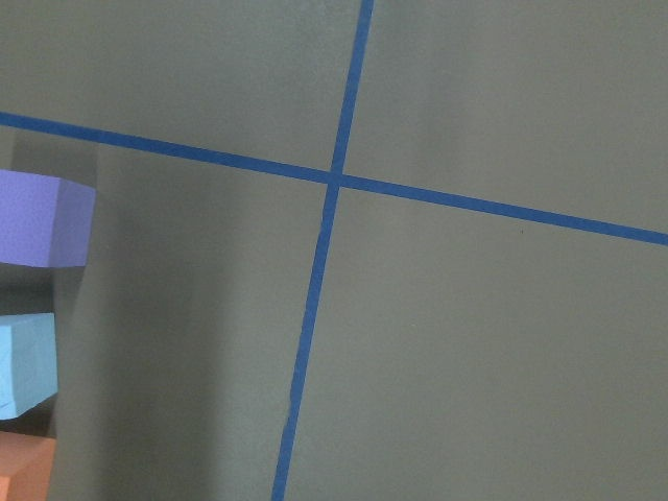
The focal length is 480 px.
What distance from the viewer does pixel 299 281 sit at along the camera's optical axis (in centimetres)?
39.1

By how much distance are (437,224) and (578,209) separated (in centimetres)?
12.5

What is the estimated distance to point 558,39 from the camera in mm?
410

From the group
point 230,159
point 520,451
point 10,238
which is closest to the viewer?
point 10,238

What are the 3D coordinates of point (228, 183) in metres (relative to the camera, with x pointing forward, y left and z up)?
(0.385, 0.085, 0.052)

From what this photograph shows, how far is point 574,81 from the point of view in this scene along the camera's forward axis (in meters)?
0.411

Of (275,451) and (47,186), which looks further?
(275,451)

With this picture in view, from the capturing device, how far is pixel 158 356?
0.381 m

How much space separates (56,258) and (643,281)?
0.468 m

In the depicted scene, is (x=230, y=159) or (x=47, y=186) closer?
(x=47, y=186)

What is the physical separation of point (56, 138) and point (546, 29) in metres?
0.410

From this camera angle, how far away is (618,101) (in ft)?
1.362

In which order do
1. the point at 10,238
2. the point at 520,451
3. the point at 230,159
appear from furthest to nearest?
1. the point at 520,451
2. the point at 230,159
3. the point at 10,238

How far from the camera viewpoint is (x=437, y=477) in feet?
1.322

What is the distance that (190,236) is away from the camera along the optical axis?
38.2 centimetres

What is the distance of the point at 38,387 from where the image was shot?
13.53 inches

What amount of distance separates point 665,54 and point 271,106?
34.6cm

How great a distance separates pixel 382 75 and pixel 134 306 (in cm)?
27.3

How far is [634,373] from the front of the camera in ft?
1.373

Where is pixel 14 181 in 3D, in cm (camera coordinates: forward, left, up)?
(31.3, 20.8, 4.4)

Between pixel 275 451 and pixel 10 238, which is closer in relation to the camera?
pixel 10 238

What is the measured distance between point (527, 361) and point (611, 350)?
76 millimetres

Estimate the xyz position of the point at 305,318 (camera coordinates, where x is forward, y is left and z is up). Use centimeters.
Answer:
(39.1, 2.3, -5.7)
